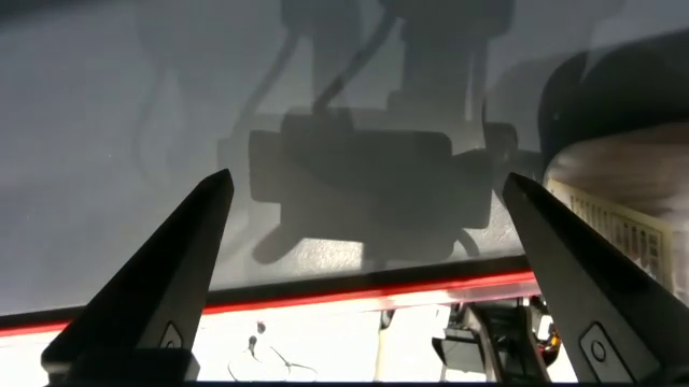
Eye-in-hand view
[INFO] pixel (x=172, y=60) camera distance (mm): 160
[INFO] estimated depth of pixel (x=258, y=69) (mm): 157
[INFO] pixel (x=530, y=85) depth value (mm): 144
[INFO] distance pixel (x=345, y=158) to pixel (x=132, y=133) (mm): 104
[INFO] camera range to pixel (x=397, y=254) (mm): 167
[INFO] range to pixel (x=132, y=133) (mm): 171
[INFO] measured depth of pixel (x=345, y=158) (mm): 162
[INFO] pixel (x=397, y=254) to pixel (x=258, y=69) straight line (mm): 105
